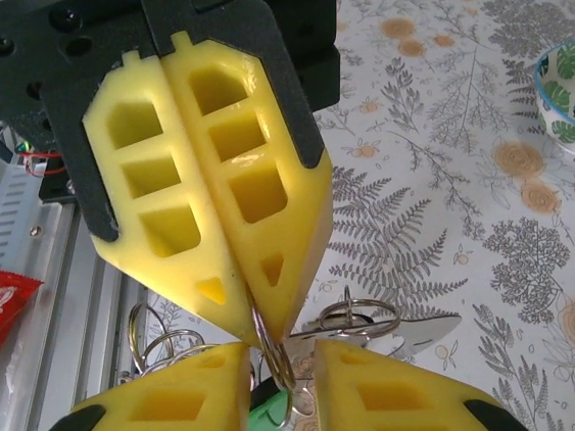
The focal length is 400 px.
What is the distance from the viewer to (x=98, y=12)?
0.086 m

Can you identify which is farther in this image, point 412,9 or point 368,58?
point 412,9

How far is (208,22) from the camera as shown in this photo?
85 mm

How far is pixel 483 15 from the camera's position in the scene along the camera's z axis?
1.524ft

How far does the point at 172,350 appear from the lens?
266 millimetres

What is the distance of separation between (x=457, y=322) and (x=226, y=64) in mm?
252

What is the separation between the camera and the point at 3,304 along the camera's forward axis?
282 millimetres

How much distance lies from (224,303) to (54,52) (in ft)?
0.228

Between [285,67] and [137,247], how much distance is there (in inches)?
1.91

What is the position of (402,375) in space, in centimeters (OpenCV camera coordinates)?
(2.1, 2.9, 7.2)

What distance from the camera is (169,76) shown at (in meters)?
0.083

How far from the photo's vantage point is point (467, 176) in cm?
34.3

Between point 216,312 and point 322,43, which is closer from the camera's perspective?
point 216,312

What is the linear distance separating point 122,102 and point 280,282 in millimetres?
50

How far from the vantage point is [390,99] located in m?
0.400

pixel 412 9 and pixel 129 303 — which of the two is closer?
pixel 129 303

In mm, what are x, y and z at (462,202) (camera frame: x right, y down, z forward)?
(143, -11, 330)

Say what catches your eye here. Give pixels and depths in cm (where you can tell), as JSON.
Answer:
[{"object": "thin wire keyring", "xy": [273, 360]}, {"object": "table", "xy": [439, 116], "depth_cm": 38.2}]
